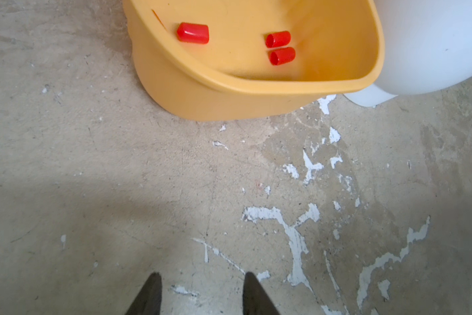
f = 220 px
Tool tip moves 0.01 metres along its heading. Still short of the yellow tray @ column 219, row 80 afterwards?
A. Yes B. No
A
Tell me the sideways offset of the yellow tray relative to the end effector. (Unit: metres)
right: 0.006 metres
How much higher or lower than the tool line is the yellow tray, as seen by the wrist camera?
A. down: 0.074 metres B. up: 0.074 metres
B
